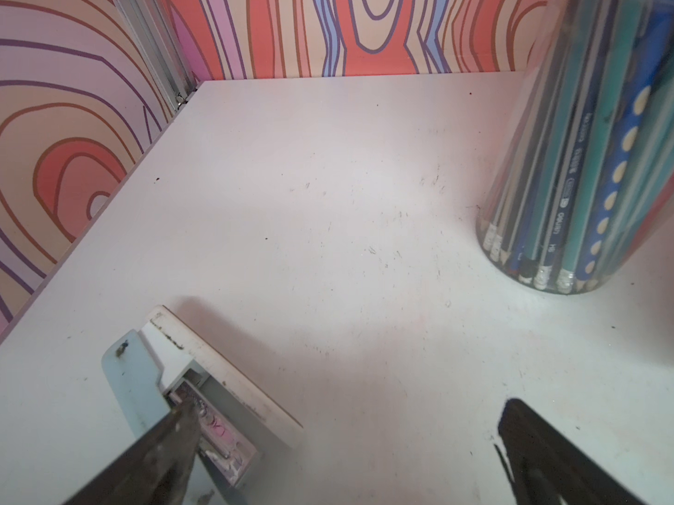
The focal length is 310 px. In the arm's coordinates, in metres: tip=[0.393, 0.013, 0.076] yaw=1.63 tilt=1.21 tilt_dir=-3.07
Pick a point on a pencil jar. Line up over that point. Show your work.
Pencil jar: pixel (602, 161)
Where the gripper would land: (356, 459)
Error right in the picture ~ 0.106 m
Error up in the picture ~ 0.081 m
Picture right, in the arm's axes = (cos(yaw), sin(yaw)) = (cos(1.63), sin(1.63)) = (-0.059, 0.998)
Picture up, in the arm's axes = (-sin(yaw), cos(yaw)) = (-0.998, -0.059)
Move = error right * picture right + error up * picture up = 0.106 * (-0.059, 0.998) + 0.081 * (-0.998, -0.059) = (-0.087, 0.101) m
Target = tip + move = (0.393, 0.013) + (-0.087, 0.101) = (0.306, 0.114) m
Length of the move = sqrt((-0.087)**2 + 0.101**2) = 0.133 m
Lined up already (within 0.02 m)? 0.133 >= 0.02, so no
